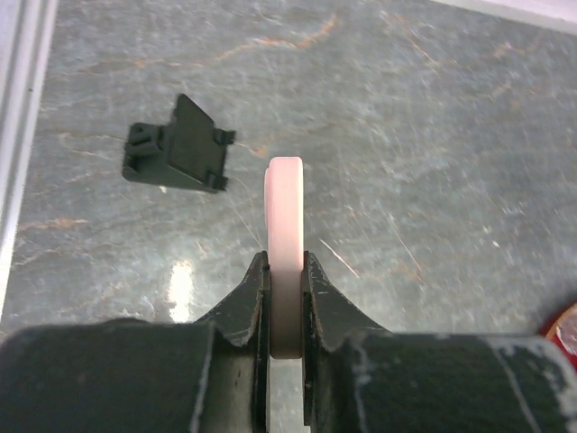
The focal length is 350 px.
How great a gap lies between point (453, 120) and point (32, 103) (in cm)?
53.9

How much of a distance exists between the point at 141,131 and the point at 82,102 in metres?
0.108

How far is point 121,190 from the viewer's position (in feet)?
1.349

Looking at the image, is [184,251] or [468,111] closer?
[184,251]

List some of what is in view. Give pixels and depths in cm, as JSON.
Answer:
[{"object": "small black folding holder", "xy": [177, 155], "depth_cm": 30.5}]

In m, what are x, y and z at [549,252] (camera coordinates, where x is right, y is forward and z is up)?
(0.374, 0.511, -0.050)

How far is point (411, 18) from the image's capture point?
0.506 metres

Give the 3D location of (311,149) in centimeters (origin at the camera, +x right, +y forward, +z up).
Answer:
(2.3, 45.9, 8.9)

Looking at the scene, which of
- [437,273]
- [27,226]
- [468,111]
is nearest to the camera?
[27,226]

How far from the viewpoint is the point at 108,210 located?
0.406 metres

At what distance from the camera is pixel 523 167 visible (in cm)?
51.7

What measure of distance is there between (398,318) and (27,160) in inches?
19.06

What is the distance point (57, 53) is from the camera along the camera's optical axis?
1.354 feet

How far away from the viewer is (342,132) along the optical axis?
1.539ft

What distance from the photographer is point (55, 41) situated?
414mm

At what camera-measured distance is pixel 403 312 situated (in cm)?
46.0

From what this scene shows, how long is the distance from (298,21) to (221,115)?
0.171 m

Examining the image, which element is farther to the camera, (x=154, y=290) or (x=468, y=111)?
(x=468, y=111)
